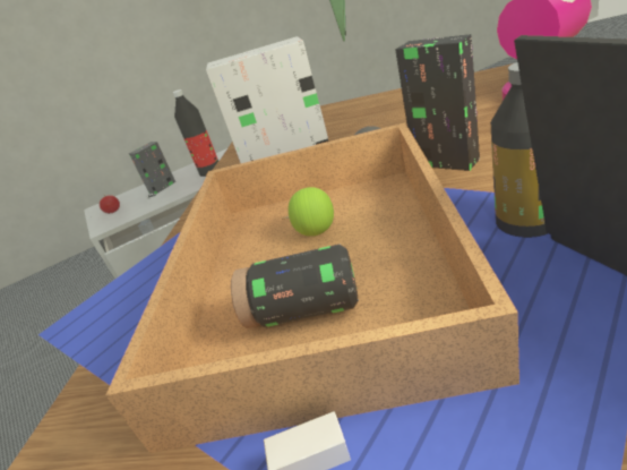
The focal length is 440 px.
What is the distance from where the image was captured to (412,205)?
0.580m

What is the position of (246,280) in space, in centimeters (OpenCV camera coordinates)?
(-6.5, 4.3, 43.1)

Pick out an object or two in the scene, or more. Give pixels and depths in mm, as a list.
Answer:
- box (440,100): 589 mm
- jar (294,287): 414 mm
- block (306,451): 311 mm

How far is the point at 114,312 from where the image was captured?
21.99 inches

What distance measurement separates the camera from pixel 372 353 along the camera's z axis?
0.315 m

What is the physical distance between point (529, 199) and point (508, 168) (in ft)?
0.131

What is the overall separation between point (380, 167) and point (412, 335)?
393 mm

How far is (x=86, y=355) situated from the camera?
1.647ft

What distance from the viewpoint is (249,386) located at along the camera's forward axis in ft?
1.087

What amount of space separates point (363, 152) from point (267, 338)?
324 millimetres

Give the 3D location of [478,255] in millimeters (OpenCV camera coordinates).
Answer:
(133, 16, 354)

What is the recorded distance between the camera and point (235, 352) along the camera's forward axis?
0.439 metres

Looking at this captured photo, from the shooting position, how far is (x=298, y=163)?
0.654 metres

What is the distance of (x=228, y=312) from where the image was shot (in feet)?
1.625

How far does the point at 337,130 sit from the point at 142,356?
0.641 metres
